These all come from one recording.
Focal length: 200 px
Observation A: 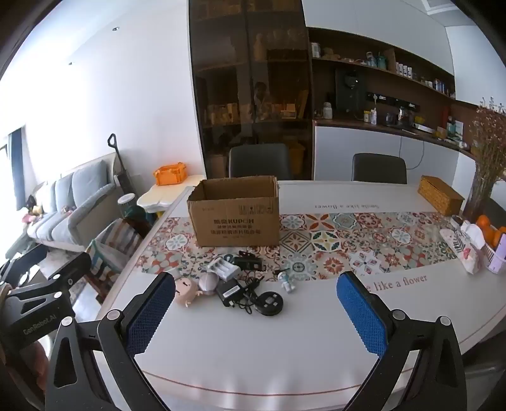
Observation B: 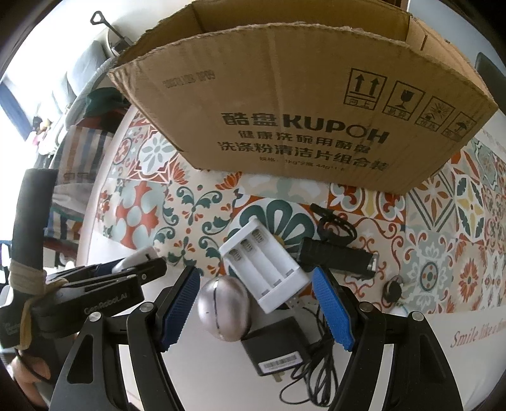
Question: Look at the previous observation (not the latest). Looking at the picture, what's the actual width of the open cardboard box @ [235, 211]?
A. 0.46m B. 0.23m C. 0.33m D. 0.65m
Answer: B

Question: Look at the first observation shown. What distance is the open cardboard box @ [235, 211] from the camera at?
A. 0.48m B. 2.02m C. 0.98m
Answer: A

